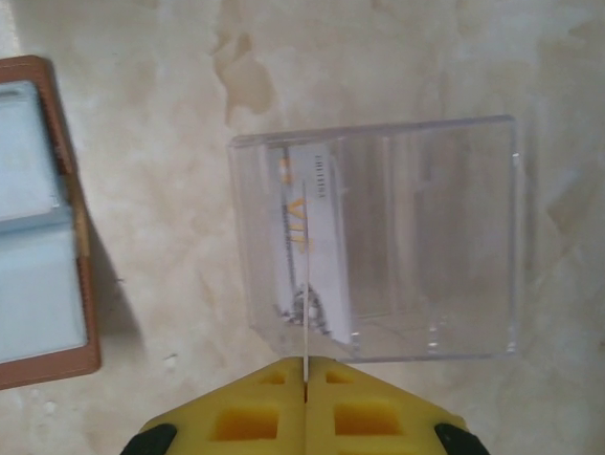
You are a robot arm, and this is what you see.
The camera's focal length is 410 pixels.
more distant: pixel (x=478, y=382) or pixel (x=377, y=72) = Pixel (x=478, y=382)
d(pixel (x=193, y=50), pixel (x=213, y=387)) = 18.3 cm
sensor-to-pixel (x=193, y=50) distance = 20.4 cm
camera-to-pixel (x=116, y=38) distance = 20.0 cm
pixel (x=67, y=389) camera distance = 23.2 cm
